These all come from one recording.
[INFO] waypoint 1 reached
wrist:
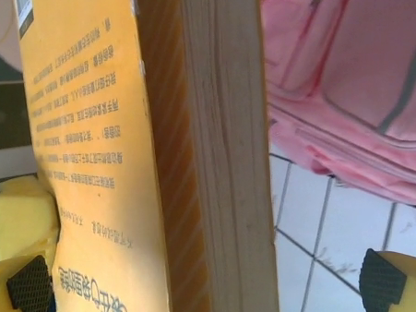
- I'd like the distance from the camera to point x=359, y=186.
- Approx. 32.9 cm
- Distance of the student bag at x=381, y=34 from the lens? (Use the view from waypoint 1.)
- Approx. 27.0 cm
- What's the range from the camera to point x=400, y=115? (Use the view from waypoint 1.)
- Approx. 24.9 cm
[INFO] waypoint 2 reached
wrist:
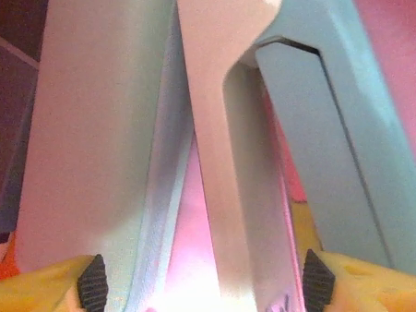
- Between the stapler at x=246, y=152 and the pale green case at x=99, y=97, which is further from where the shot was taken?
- The pale green case
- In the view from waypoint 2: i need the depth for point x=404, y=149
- Approx. 9.5 cm
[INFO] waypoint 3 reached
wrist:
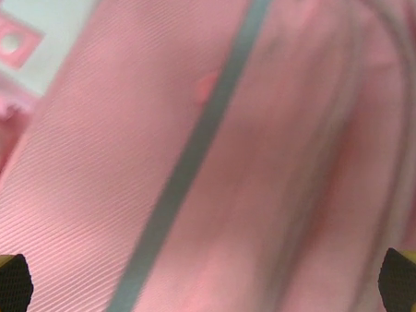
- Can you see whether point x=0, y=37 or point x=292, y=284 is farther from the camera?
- Point x=0, y=37
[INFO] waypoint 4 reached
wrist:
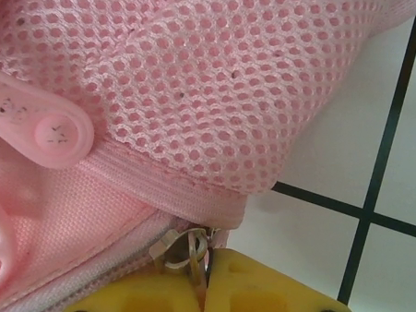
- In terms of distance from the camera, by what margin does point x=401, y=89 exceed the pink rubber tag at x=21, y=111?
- Approx. 8.0 cm
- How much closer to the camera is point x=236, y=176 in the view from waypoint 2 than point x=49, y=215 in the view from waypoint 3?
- 5.2 cm
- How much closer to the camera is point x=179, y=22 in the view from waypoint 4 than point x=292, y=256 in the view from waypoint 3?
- 6.7 cm
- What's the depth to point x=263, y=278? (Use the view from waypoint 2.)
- Approx. 11.3 cm
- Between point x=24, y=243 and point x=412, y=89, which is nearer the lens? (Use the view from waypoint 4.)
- Point x=24, y=243
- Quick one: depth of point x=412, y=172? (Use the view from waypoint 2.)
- Approx. 9.5 cm
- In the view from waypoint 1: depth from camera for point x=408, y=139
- Approx. 24.5 cm
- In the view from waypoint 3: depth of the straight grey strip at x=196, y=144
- Approx. 15.1 cm
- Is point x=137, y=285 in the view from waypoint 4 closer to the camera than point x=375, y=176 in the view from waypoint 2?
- Yes
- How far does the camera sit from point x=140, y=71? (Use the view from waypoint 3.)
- Approx. 17.3 cm
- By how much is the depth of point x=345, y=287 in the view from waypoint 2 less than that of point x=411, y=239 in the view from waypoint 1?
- 24.2 cm
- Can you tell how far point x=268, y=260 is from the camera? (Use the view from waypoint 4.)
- Approx. 13.9 cm
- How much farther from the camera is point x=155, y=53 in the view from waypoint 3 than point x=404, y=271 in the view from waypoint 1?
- 9.7 cm
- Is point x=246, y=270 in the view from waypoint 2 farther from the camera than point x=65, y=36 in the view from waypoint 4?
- Yes
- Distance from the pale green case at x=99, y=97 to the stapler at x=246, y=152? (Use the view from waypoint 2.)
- Approx. 6.2 cm
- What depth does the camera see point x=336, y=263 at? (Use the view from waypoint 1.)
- Approx. 40.0 cm
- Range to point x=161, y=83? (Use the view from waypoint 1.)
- Approx. 7.9 cm
